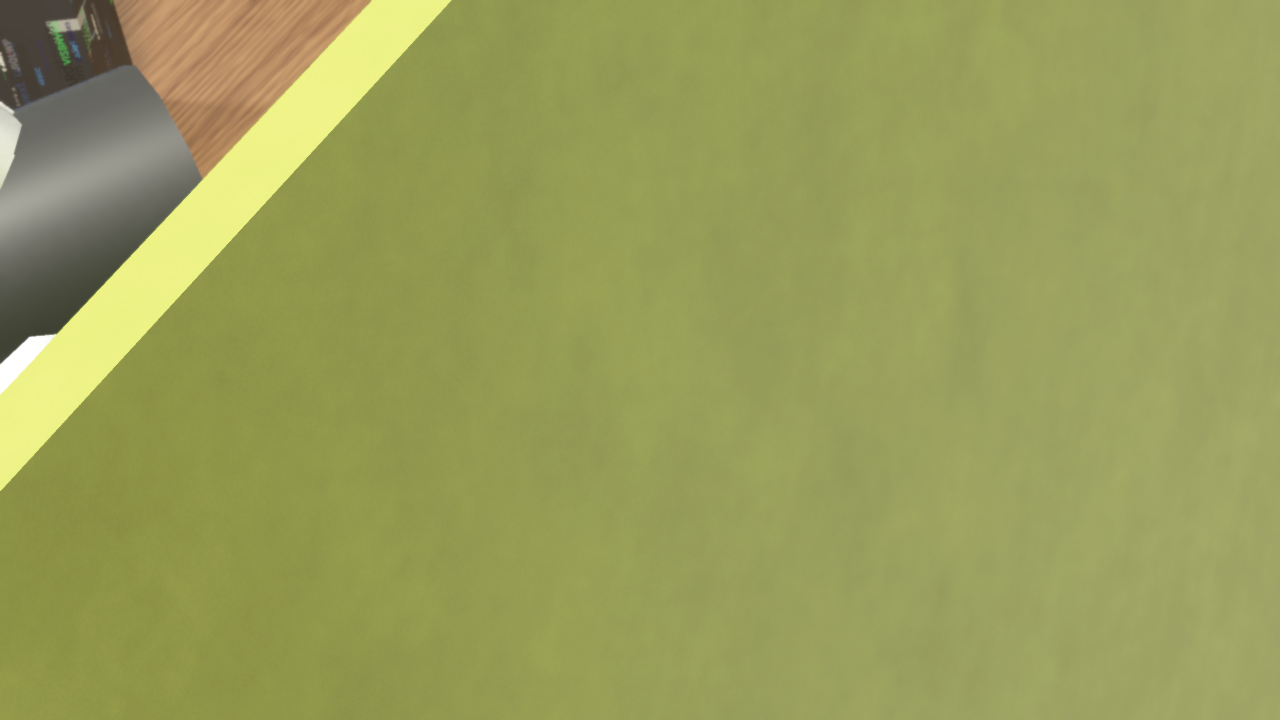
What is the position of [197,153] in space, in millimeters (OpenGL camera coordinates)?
(-207, 97, -1777)

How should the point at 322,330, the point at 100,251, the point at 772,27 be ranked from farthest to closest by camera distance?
the point at 100,251
the point at 772,27
the point at 322,330

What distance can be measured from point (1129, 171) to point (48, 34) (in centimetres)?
62.7

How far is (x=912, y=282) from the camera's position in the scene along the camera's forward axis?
1.161m

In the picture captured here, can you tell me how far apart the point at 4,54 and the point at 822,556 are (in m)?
0.739

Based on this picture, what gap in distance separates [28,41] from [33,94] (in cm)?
2.9

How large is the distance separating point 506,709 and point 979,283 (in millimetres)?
294

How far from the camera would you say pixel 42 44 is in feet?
5.734

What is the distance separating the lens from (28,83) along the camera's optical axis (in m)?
1.762

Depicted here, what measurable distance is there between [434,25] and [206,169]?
881mm

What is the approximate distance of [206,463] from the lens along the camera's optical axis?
0.840m

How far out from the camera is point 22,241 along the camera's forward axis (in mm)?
1115

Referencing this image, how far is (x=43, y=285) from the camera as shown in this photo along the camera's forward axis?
3.658ft

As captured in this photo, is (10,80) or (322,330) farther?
(10,80)

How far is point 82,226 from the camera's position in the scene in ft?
3.673

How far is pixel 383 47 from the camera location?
88.9cm

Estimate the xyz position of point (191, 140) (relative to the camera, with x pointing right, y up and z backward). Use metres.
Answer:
(-0.212, 0.104, -1.787)

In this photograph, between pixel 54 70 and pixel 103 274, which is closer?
pixel 103 274

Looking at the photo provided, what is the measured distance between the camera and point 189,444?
32.80 inches

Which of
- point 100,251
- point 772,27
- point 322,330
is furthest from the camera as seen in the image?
point 100,251

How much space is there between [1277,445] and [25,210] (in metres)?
0.577

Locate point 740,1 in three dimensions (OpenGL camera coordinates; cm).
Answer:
(2.7, 9.8, -103.2)
